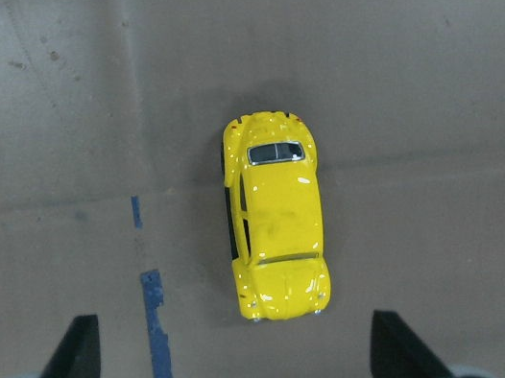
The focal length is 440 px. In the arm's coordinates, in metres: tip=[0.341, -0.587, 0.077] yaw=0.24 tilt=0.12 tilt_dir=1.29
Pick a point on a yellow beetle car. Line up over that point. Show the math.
Yellow beetle car: at (276, 216)
Going straight down, the gripper lands at: (214, 271)
Offset right in the image ~ 0.026 m
Offset up in the image ~ 0.034 m
Image right, in the arm's axes = (cos(yaw), sin(yaw)) = (cos(0.24), sin(0.24)) = (0.971, 0.238)
Image up, in the arm's axes = (-sin(yaw), cos(yaw)) = (-0.238, 0.971)
Move = offset right * image right + offset up * image up = 0.026 * (0.971, 0.238) + 0.034 * (-0.238, 0.971) = (0.017, 0.039) m
Goal = tip + move = (0.341, -0.587) + (0.017, 0.039) = (0.358, -0.548) m
Length of the move = sqrt(0.017**2 + 0.039**2) = 0.043 m
Lined up to begin with (within 0.02 m)? 0.043 >= 0.02, so no
